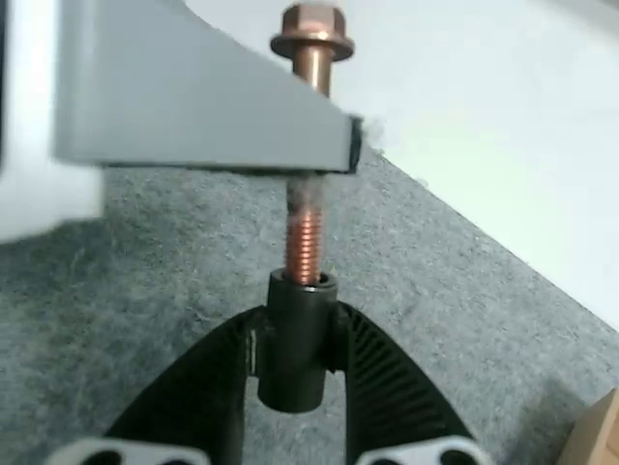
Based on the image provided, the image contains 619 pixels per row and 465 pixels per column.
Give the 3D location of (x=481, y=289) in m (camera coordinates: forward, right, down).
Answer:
(0.378, 0.138, 0.049)

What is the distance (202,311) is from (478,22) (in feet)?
1.180

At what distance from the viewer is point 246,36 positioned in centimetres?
57.0

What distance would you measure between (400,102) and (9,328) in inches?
15.89

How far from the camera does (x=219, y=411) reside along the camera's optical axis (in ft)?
0.278

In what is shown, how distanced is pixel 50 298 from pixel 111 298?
28mm

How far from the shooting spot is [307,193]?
117 millimetres

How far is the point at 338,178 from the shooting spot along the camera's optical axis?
42.3 centimetres

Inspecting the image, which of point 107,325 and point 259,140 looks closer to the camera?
point 259,140

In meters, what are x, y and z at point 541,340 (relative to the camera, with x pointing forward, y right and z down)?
(0.358, 0.180, 0.088)

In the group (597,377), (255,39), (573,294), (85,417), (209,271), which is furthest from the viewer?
(255,39)

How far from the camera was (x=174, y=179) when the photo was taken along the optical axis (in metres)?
0.325

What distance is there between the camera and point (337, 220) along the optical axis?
0.370 m

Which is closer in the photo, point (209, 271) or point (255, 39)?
point (209, 271)

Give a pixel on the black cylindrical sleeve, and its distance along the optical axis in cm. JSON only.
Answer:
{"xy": [291, 316], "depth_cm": 11.6}

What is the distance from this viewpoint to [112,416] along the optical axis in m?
0.191

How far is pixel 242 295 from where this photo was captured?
268mm

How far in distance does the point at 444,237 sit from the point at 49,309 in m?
0.326
